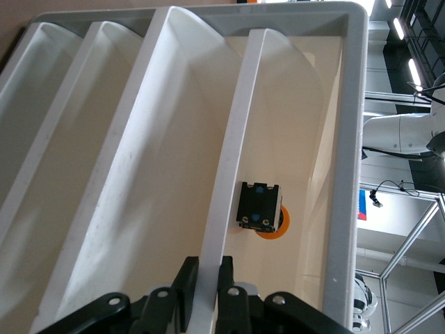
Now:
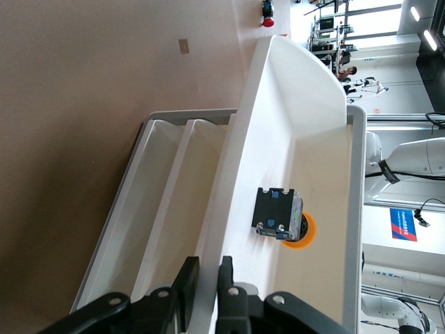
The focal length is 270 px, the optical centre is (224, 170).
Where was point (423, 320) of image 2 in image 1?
[367, 293]
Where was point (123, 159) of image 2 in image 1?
out of view
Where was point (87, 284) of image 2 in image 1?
out of view
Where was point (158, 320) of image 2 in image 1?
on the gripper
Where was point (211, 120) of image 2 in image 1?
[129, 26]
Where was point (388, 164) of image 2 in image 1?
hidden
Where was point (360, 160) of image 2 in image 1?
[359, 88]
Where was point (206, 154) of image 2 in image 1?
[123, 82]
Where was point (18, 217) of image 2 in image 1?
out of view
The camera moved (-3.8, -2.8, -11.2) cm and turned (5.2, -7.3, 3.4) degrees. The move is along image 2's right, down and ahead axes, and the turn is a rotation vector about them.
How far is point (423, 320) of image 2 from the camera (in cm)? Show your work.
Match in image 1: (367, 293)
Lens distortion: small
Corrected for the turn = (367, 293) rotated by (-5.2, 7.3, -3.4) degrees = (432, 325)
Shift in x = 432 - 423 = 9 px, too small to triangulate
Depth ≈ 133.9 cm
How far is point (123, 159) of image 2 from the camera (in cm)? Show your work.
Match in image 1: out of view, so can't triangulate
Depth ≈ 35.7 cm
